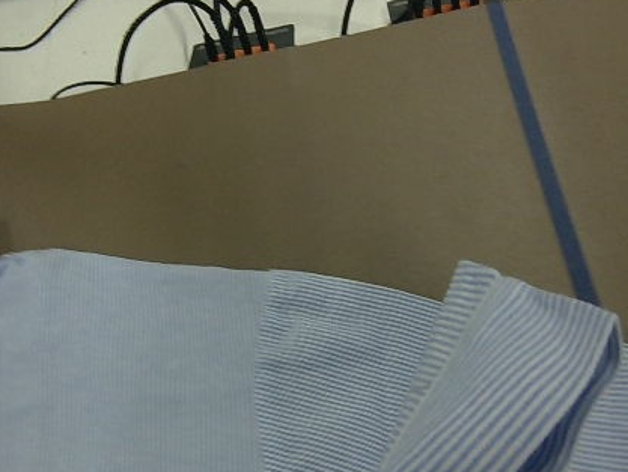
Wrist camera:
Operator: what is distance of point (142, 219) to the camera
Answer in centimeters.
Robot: 42.6
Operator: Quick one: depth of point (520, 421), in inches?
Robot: 6.8
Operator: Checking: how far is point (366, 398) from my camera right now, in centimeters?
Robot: 34.9
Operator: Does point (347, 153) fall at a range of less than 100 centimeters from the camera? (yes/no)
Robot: Yes
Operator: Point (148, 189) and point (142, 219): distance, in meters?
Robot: 0.022
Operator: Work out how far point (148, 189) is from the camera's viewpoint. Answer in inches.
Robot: 17.2
